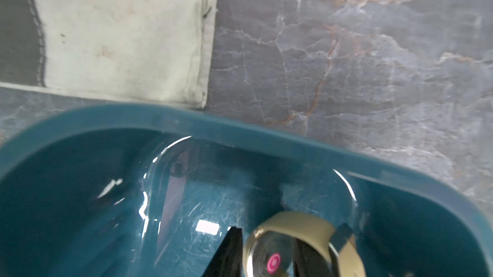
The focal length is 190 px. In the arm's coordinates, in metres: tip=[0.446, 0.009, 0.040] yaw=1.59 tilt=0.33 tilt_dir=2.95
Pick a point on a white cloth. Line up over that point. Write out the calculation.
White cloth: pixel (122, 34)
Where the gripper would land: (264, 234)
Offset right in the picture ~ -0.071 m
Offset up in the picture ~ 0.096 m
Picture right, in the arm's axes = (cos(yaw), sin(yaw)) = (cos(1.59), sin(1.59)) = (-0.019, 1.000)
Picture up, in the arm's axes = (-sin(yaw), cos(yaw)) = (-1.000, -0.019)
Move = offset right * picture right + offset up * picture up = -0.071 * (-0.019, 1.000) + 0.096 * (-1.000, -0.019) = (-0.095, -0.073) m
Goal = tip + move = (0.446, 0.009) + (-0.095, -0.073) = (0.351, -0.064) m
Distance to move = sqrt((-0.095)**2 + (-0.073)**2) = 0.120 m
Lined up before the move (within 0.02 m)? 0.120 >= 0.02, so no
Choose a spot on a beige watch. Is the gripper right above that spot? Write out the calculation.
Beige watch: pixel (298, 222)
Where the gripper would land: (264, 234)
Offset right in the picture ~ 0.017 m
Offset up in the picture ~ 0.009 m
Picture right, in the arm's axes = (cos(yaw), sin(yaw)) = (cos(1.59), sin(1.59)) = (-0.019, 1.000)
Picture up, in the arm's axes = (-sin(yaw), cos(yaw)) = (-1.000, -0.019)
Move = offset right * picture right + offset up * picture up = 0.017 * (-0.019, 1.000) + 0.009 * (-1.000, -0.019) = (-0.009, 0.017) m
Goal = tip + move = (0.446, 0.009) + (-0.009, 0.017) = (0.437, 0.026) m
Distance to move = sqrt((-0.009)**2 + 0.017**2) = 0.019 m
Lined up (within 0.02 m)? 0.019 < 0.02, so yes
